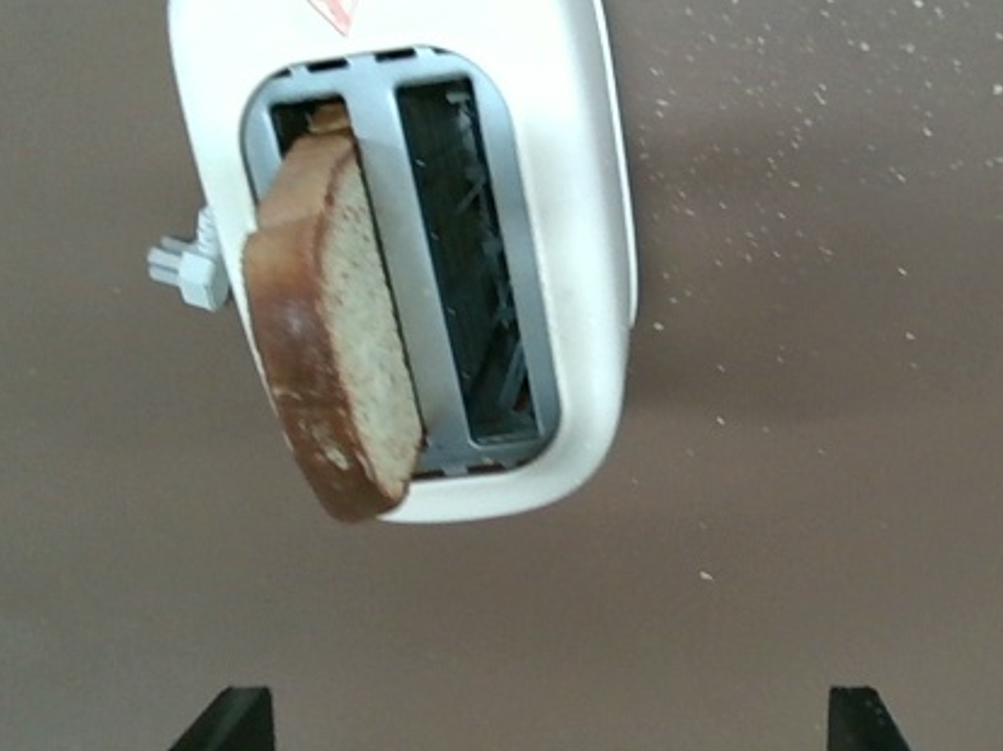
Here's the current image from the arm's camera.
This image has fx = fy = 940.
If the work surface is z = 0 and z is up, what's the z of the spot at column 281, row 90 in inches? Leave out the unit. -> 6.3
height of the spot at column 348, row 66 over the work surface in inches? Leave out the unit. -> 6.3
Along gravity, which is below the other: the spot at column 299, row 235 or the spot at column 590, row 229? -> spot at column 590, row 229
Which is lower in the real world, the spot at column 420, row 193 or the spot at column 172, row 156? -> spot at column 172, row 156
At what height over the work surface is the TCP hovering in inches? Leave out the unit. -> 13.2
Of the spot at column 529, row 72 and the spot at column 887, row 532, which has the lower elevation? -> spot at column 887, row 532
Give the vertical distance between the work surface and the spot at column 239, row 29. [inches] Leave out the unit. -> 6.5
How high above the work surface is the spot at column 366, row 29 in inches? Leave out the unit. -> 6.4
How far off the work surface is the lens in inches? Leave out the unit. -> 18.2
